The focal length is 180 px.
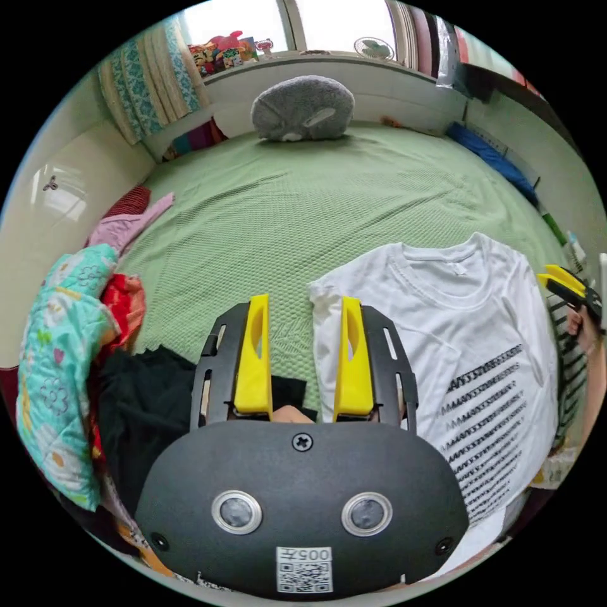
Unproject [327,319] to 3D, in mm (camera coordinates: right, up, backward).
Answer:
(25, -13, -209)

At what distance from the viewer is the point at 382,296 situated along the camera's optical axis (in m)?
0.234

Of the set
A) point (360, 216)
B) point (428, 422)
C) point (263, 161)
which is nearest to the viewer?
point (428, 422)

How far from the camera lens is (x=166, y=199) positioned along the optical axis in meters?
0.459

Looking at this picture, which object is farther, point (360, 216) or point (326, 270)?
point (360, 216)

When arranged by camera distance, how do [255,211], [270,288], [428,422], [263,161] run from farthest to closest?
[263,161] > [255,211] > [270,288] > [428,422]

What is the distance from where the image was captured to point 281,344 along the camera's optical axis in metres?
0.226

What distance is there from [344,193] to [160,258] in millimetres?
476

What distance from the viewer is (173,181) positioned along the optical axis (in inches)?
22.57

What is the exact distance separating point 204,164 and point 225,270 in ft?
2.491

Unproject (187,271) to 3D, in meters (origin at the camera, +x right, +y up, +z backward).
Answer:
(-0.244, 0.076, -0.313)

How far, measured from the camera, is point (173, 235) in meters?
0.374

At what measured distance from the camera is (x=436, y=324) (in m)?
0.208

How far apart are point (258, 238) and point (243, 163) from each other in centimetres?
47.5

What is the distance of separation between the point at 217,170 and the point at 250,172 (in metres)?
0.208

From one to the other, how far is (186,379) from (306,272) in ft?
0.711

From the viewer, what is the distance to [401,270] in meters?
0.244

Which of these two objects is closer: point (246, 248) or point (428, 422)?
point (428, 422)

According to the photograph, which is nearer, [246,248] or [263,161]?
[246,248]

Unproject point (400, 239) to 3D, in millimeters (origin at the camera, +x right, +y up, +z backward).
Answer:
(170, 124, -281)

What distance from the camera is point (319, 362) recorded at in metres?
0.194

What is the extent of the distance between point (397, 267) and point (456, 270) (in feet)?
0.403

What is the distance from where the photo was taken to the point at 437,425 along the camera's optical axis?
0.541ft
